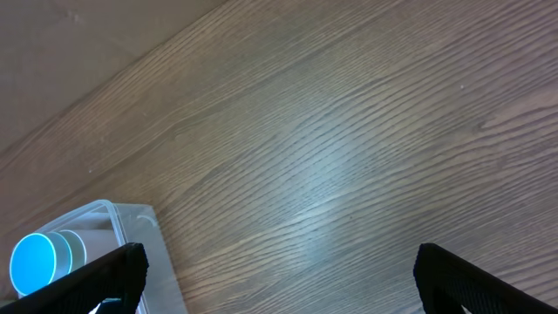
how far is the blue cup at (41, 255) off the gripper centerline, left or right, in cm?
30.6 cm to the left
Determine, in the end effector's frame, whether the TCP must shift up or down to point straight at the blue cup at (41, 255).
down
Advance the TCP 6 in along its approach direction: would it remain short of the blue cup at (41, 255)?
yes
